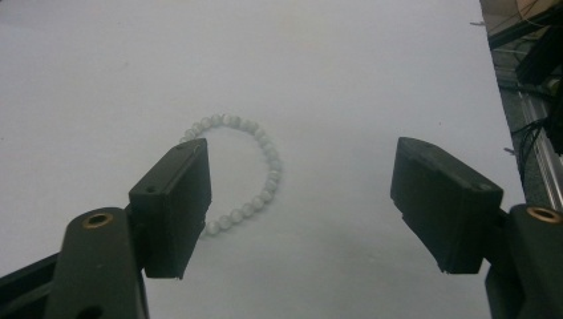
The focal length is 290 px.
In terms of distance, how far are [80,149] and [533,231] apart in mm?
195

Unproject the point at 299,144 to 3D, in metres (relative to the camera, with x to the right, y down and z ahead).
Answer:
(0.010, -0.008, 0.161)

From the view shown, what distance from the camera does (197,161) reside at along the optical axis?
0.090m

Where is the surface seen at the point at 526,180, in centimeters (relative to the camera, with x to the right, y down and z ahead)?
(86.7, 7.4, 101.1)

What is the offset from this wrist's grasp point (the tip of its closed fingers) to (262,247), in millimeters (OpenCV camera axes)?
(-17, 33, 17)

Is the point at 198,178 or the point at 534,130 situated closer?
the point at 198,178

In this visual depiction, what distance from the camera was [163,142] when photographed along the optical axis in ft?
0.533

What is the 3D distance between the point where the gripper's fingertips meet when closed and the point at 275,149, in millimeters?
49

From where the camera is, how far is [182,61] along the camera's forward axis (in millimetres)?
201

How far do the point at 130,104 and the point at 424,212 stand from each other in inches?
6.82

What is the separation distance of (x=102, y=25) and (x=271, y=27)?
0.443 feet

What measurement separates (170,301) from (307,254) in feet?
0.197

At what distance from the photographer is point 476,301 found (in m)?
0.118

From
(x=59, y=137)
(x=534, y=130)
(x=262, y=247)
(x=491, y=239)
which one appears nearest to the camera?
(x=491, y=239)

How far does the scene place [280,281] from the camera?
12.2 cm

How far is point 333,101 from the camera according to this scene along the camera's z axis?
178 millimetres

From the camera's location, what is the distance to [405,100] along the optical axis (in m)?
0.179

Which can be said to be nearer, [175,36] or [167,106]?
[167,106]

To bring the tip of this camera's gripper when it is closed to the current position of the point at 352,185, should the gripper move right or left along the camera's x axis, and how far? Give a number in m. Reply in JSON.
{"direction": "right", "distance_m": 0.028}

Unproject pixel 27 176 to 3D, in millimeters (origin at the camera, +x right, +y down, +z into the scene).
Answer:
(-134, 9, 152)

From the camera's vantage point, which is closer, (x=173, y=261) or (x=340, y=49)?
(x=173, y=261)

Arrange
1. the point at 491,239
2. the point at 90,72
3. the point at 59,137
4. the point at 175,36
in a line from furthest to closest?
the point at 175,36, the point at 90,72, the point at 59,137, the point at 491,239

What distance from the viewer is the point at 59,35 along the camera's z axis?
0.730ft

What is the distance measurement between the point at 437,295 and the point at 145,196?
12.0cm

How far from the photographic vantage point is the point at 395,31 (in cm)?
21.9

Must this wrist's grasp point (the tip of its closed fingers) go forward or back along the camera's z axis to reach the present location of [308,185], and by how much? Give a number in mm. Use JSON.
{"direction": "forward", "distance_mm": 35}

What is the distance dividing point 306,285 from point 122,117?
0.142 meters
